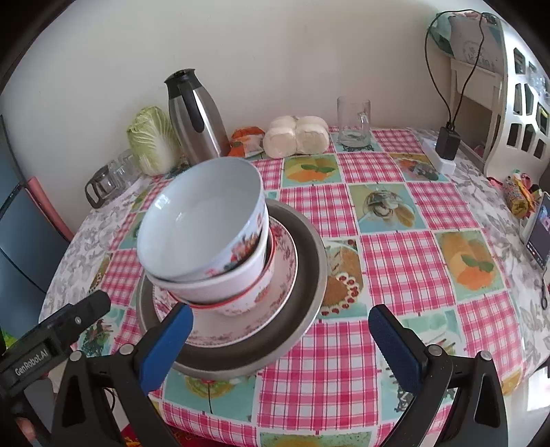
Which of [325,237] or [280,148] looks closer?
[325,237]

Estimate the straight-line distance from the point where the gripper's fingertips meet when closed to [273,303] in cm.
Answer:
8.0

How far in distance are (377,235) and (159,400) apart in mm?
375

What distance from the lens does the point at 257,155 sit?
49.4 centimetres

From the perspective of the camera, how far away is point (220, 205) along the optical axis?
174mm

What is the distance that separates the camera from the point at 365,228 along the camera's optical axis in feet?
0.969

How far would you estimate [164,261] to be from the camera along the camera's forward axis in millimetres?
145

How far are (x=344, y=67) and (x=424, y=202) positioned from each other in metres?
0.448

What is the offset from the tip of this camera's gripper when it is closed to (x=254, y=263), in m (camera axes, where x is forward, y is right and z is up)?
(0.013, -0.017, 0.022)

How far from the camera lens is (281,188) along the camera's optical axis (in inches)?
15.34

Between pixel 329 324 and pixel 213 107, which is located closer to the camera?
pixel 329 324

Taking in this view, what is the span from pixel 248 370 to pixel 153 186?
56.4cm

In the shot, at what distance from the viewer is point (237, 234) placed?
0.395ft

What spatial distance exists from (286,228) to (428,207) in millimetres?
261

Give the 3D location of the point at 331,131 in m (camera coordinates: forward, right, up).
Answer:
(0.529, 0.149, 0.316)

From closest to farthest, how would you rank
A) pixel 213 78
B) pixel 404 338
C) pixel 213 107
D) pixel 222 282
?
pixel 404 338
pixel 222 282
pixel 213 107
pixel 213 78

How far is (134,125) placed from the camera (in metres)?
0.399

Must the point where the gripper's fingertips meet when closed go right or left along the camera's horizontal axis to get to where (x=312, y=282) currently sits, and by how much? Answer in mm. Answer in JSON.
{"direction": "right", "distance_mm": 31}

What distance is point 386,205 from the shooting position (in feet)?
1.039

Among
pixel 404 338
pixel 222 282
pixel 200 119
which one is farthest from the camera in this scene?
pixel 200 119

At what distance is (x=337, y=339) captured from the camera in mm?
209

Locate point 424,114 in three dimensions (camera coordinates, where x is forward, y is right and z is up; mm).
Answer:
(478, 482, 422)

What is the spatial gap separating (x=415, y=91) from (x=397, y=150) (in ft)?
0.933

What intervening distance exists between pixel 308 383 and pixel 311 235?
6.32 inches

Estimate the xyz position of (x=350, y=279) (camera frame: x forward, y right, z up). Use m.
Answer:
(0.252, 0.090, -0.046)

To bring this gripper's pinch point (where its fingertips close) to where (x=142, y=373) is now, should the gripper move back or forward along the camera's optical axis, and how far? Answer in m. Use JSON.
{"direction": "back", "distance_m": 0.075}

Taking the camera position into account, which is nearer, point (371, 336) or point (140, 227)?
point (140, 227)
